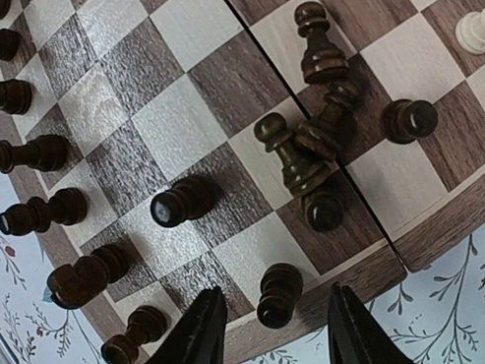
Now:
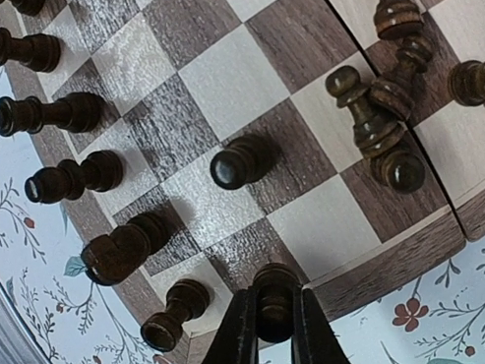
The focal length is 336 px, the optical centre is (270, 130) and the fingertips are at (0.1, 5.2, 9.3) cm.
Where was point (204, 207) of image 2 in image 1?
[157, 240]
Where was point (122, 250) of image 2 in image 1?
[83, 278]
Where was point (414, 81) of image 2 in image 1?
[342, 123]
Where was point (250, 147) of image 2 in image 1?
[190, 188]
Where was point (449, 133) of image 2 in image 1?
[381, 170]
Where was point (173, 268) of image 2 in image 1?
[134, 295]
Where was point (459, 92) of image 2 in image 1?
[388, 132]
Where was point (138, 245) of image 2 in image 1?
[98, 274]
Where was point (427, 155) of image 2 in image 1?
[360, 192]
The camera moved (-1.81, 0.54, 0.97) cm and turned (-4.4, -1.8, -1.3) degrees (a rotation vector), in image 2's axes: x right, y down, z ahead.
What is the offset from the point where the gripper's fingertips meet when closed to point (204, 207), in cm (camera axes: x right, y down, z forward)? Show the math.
Match in image 1: (157, 240)
Lens distortion: too large to triangulate
Depth ~ 12.0 cm
Right of the camera = (x - centre x) * depth / focal length = (204 - 270) * 12.0 / 336 = -2.4 cm
Down from the camera = (y - centre y) * depth / focal length = (207 - 130) * 12.0 / 336 = 2.8 cm
Offset = (right, down, depth) - fingertips = (-2.4, 2.8, 12.0) - (0.1, 5.2, 9.3) = (-2.5, -2.4, 2.7) cm
If I closed now, would that point be between the fingertips? no
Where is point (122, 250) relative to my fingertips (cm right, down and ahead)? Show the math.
Match in image 1: (83, 278)
Lens distortion: too large to triangulate
Depth ~ 9.9 cm
Right of the camera ~ -4.9 cm
Down from the camera ~ 4.0 cm
Offset = (right, down, depth) - fingertips = (-4.9, 4.0, 9.9) - (0.1, 5.2, 9.3) = (-5.0, -1.2, 0.6) cm
If I closed now, would that point be between the fingertips? maybe
